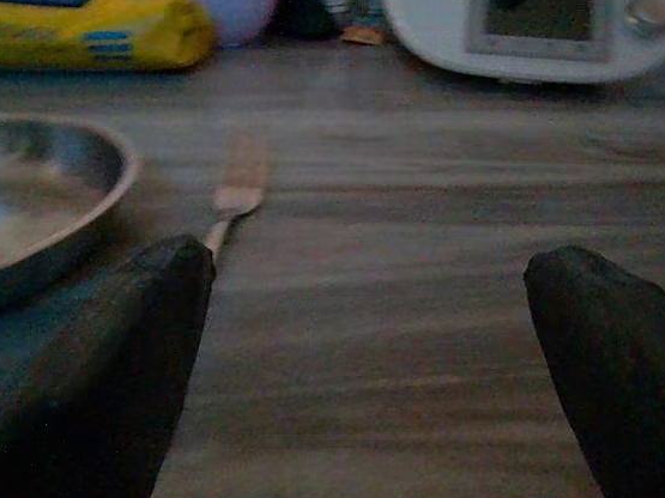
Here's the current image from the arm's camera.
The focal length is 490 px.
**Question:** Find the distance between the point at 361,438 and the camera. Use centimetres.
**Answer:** The depth is 13.5 cm.

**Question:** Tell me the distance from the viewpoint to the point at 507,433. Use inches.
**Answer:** About 5.4 in from the camera.

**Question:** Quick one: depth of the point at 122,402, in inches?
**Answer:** Around 2.6 in.

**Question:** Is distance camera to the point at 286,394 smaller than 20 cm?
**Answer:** yes

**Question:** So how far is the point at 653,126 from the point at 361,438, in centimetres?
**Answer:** Somewhere around 35.0 cm.

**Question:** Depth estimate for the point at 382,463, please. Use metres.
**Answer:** It's about 0.129 m away.

